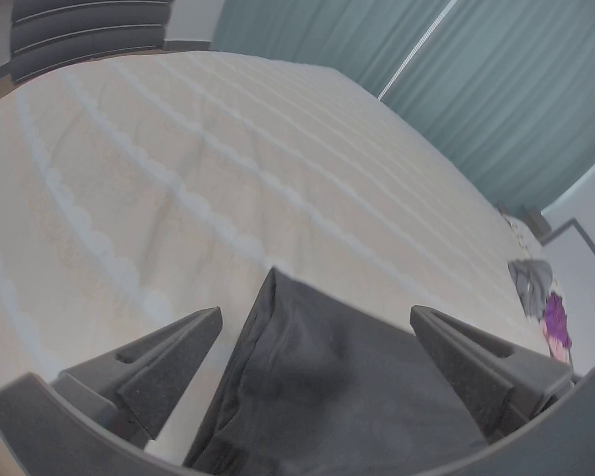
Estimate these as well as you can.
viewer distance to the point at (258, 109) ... 29 centimetres
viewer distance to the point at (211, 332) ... 9 centimetres
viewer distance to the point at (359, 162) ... 33 centimetres
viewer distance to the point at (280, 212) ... 20 centimetres
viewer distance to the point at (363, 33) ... 90 centimetres
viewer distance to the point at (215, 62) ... 33 centimetres
